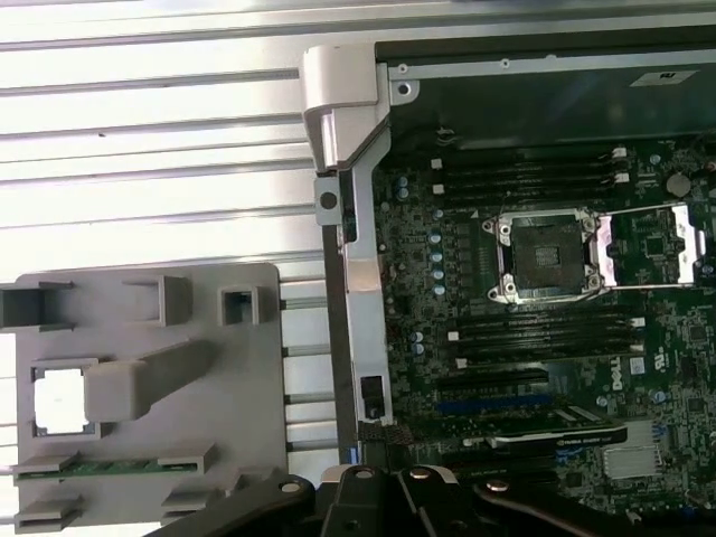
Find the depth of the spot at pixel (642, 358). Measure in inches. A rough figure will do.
~14 in
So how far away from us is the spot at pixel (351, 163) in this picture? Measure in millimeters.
~223 mm
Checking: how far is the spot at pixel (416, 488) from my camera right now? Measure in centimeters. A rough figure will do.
~11 cm
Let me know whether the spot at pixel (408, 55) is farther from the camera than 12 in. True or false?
False
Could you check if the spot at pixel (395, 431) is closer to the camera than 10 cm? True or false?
False
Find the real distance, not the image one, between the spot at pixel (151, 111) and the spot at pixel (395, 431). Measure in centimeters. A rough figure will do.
~35 cm
